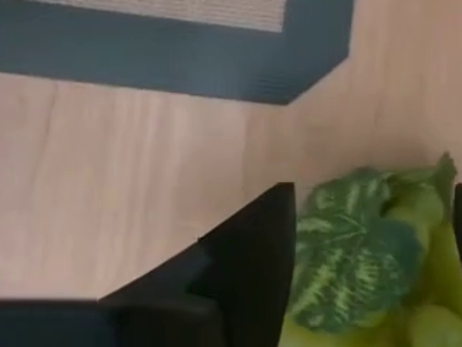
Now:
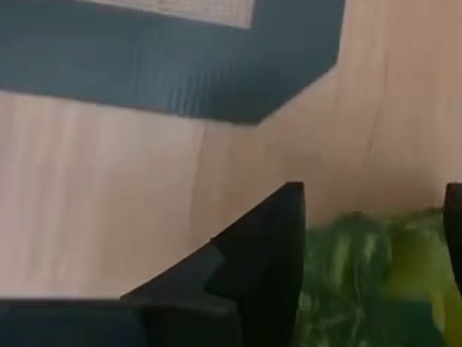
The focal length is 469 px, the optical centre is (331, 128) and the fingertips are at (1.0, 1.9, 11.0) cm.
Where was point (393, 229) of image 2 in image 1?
[392, 178]
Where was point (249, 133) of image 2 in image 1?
[282, 111]
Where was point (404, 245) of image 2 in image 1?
[397, 186]
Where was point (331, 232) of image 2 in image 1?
[346, 180]
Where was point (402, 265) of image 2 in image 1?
[397, 201]
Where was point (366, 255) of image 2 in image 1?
[369, 194]
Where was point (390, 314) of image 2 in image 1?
[385, 232]
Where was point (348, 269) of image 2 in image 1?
[356, 204]
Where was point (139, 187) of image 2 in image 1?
[203, 151]
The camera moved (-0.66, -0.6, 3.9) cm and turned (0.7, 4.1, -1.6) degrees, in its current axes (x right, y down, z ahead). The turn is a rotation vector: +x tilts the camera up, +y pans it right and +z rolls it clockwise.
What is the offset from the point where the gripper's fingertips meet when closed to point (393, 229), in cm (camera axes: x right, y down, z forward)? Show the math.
Match in image 1: (392, 178)
Lens distortion: small
Corrected for the turn = (392, 178) rotated by (-0.7, -4.1, 1.6) degrees = (357, 185)
Shift in y = 185 − 229 = -44 px
Pixels from centre = 185 − 128 = 57 px
Depth = (focal length × move down − pixels from centre × move ahead) / shift = (469 × (-0.6) − 57 × 3.9) / (-44) = (-281.4 − 222.3) / (-44) = -503.7 / (-44) = 11.4 cm
Right of the camera = (x − centre x) × depth / focal length = (393 − 331) × 11.4 / 469 = 1.5 cm
Down from the camera = (y − centre y) × depth / focal length = (229 − 128) × 11.4 / 469 = 2.5 cm
From the fingertips = (right, down, depth) − fingertips = (1.5, 2.5, 11.4) − (1.0, 1.9, 11.0) = (0.5, 0.6, 0.4) cm
Would the fingertips close on that exact spot? yes
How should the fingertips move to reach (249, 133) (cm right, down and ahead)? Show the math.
Match in image 1: (282, 111)
Lens distortion: small
Corrected for the turn = (282, 111) rotated by (-0.7, -4.1, 1.6) degrees = (248, 115)
Shift in y = 115 − 133 = -18 px
Pixels from centre = 115 − 128 = -13 px
Depth = (focal length × move down − pixels from centre × move ahead) / shift = (469 × (-0.6) − (-13) × 3.9) / (-18) = (-281.4 − (-50.7)) / (-18) = -230.7 / (-18) = 12.8 cm
Right of the camera = (x − centre x) × depth / focal length = (249 − 331) × 12.8 / 469 = -2.2 cm
Down from the camera = (y − centre y) × depth / focal length = (133 − 128) × 12.8 / 469 = 0.1 cm
From the fingertips = (right, down, depth) − fingertips = (-2.2, 0.1, 12.8) − (1.0, 1.9, 11.0) = (-3.2, -1.8, 1.8) cm
Would the fingertips close on that exact spot? no
